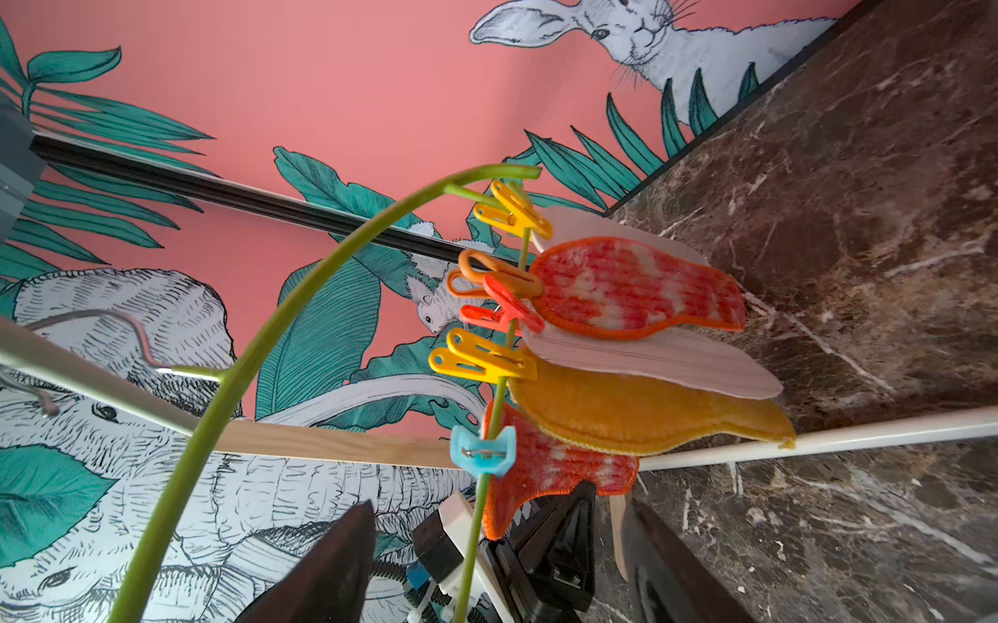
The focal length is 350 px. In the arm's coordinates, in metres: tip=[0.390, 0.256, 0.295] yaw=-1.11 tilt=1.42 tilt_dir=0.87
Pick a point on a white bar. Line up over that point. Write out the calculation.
White bar: at (906, 427)
Going straight down, the gripper lands: right of the image
Offset right in the image ≈ 0.002 m
Offset up in the image ≈ 0.065 m
Image right, in the arm's axes = (cos(yaw), sin(yaw)) = (cos(-1.11), sin(-1.11)) = (0.445, -0.896)
Image up, in the arm's axes = (-sin(yaw), cos(yaw)) = (0.896, 0.445)
Move = offset right × image right + offset up × image up = 0.002 × (0.445, -0.896) + 0.065 × (0.896, 0.445) = (0.059, 0.027) m
Target = tip + move = (0.390, 0.256) + (0.059, 0.027) = (0.449, 0.283) m
Length of the move = √(0.059² + 0.027²) = 0.065 m
Lined up already (within 0.02 m)? 0.065 ≥ 0.02, so no
